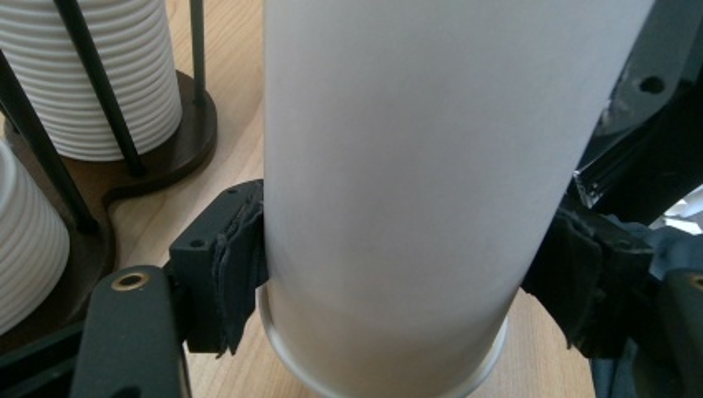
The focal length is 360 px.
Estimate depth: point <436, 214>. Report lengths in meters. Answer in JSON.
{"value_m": 0.055}
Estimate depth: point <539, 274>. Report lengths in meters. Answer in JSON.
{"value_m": 0.087}
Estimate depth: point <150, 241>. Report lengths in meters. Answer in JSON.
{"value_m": 0.183}
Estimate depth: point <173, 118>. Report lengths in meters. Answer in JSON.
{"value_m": 0.206}
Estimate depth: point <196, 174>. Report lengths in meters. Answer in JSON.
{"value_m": 0.213}
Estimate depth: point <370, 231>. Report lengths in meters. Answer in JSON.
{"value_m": 0.059}
